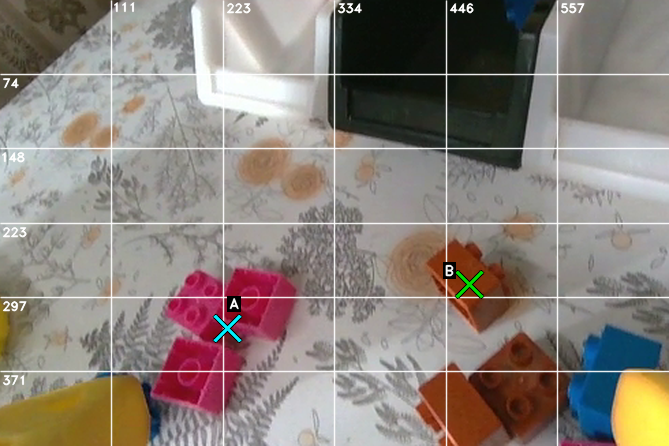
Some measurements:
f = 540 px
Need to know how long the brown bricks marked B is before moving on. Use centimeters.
4.2
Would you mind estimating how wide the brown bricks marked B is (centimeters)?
2.4
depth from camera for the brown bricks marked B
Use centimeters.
23.6
